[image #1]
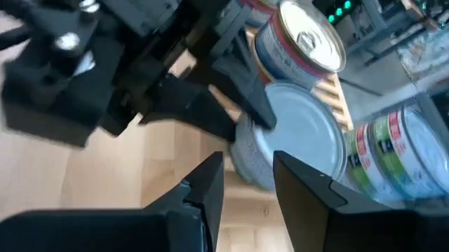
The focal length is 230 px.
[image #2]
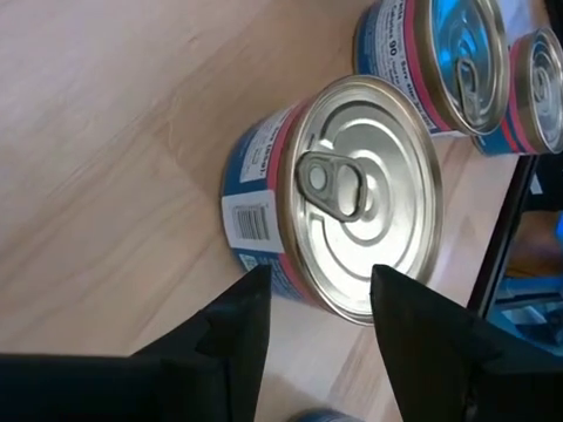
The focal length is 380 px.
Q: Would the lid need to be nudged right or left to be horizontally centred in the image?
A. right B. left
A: B
